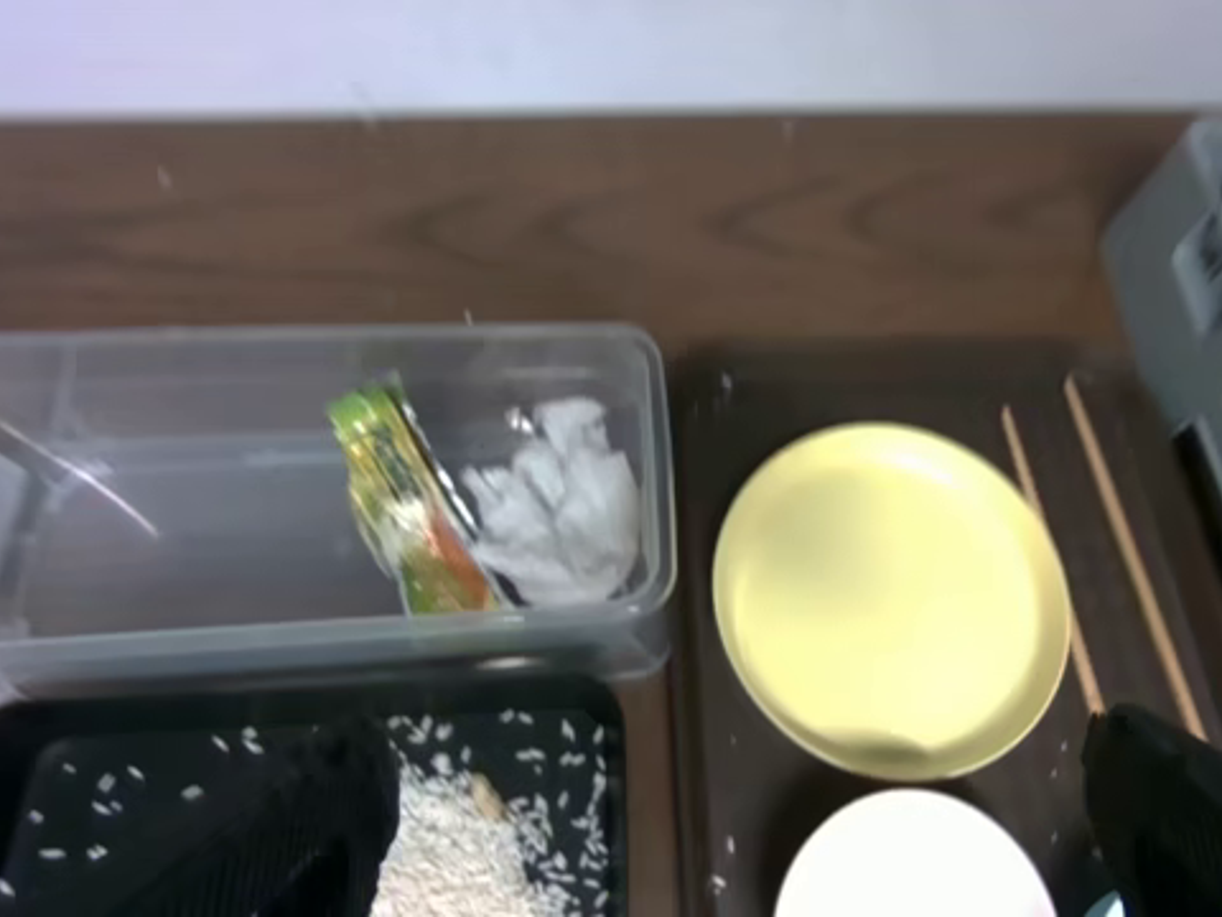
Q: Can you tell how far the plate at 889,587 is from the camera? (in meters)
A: 0.436 m
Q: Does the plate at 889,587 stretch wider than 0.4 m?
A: no
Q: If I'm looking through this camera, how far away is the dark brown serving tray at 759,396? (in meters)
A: 0.477 m
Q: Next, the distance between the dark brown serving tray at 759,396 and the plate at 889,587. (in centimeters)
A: 13.0 cm
